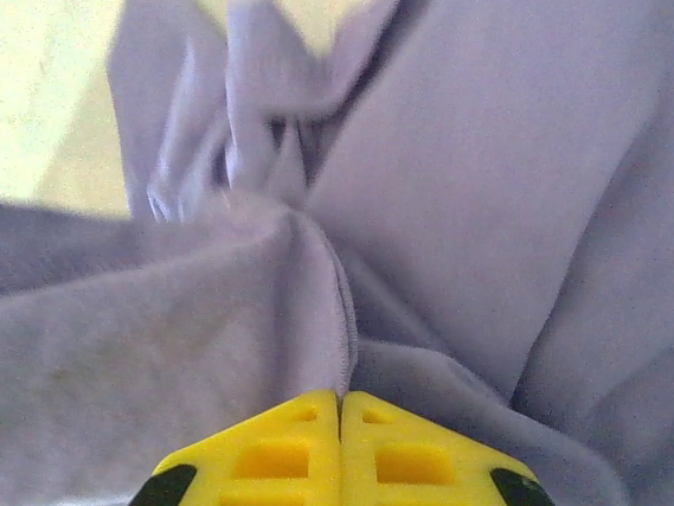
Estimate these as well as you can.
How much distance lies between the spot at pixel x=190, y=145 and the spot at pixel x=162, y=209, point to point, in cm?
3.1 centimeters

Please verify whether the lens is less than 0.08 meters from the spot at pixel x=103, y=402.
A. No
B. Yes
A. No

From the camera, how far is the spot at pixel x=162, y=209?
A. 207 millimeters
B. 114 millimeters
A. 207 millimeters

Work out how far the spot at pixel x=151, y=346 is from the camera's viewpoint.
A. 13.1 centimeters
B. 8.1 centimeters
A. 13.1 centimeters

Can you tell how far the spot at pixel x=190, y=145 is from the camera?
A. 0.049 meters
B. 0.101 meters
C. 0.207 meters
C. 0.207 meters

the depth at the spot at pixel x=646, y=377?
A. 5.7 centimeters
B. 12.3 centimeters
B. 12.3 centimeters

